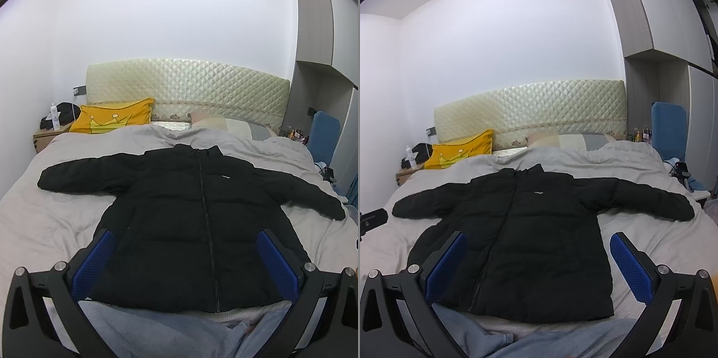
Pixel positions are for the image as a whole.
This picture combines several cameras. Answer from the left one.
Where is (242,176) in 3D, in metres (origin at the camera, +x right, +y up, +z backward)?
(0.251, 0.011, -0.640)

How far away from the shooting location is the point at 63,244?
0.371 metres

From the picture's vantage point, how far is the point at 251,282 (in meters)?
0.277

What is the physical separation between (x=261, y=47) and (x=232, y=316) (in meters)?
1.678

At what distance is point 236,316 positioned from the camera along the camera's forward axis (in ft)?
0.862

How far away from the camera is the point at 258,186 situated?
1.930ft

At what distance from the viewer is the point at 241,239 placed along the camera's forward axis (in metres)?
0.377

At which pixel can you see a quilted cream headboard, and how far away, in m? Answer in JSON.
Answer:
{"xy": [186, 86], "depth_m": 1.168}

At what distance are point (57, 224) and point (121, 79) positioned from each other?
116.1 cm

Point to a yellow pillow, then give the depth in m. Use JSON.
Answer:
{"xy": [112, 116], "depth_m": 1.120}

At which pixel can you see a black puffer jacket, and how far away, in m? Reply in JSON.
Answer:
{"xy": [189, 209], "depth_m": 0.470}

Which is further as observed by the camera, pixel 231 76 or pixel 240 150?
pixel 231 76

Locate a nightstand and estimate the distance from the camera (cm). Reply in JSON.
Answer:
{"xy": [46, 135], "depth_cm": 104.8}

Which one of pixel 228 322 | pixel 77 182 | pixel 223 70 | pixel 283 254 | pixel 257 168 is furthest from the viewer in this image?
pixel 223 70

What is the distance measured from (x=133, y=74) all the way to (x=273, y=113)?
1208mm

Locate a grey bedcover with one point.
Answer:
(27,220)

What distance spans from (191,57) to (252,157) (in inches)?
36.65

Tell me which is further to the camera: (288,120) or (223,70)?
(288,120)

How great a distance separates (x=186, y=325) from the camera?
24.0 cm

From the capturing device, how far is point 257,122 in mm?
1286

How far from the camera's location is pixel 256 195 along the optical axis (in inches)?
21.38

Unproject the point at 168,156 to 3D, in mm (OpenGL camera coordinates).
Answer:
(-43, 94, -693)
